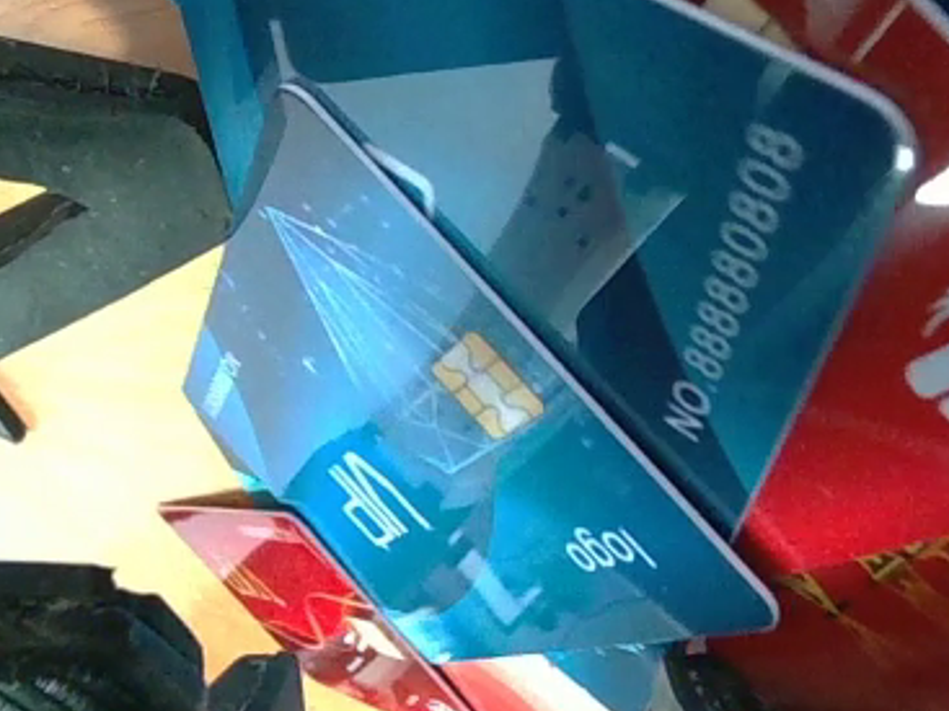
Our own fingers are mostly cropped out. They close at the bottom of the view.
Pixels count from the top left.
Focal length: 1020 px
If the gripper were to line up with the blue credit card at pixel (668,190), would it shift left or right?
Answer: Right.
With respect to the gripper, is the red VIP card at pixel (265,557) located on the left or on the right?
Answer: Left.
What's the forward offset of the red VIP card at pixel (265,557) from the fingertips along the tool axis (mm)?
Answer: 69 millimetres.
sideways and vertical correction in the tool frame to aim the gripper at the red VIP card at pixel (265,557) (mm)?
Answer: 37 millimetres to the left, 36 millimetres down.
